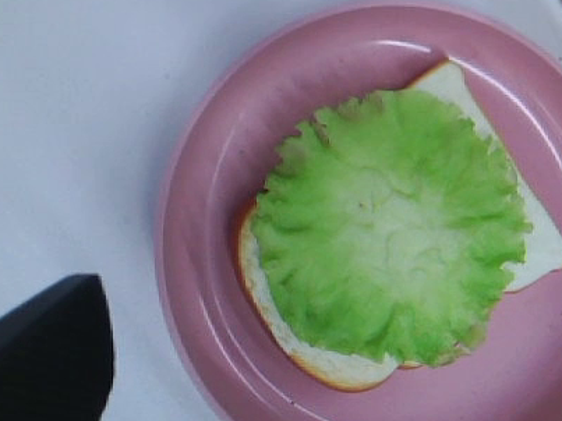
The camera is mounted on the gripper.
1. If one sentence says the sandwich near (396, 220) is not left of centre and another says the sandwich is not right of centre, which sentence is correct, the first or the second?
The first
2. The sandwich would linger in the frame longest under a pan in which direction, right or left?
Right
